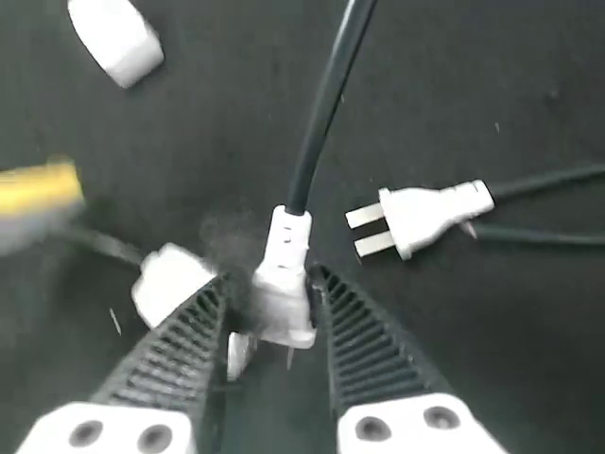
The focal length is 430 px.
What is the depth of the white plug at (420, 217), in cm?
16.8
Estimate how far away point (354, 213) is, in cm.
17.3
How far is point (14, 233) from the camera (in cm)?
13.8
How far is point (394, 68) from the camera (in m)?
0.189
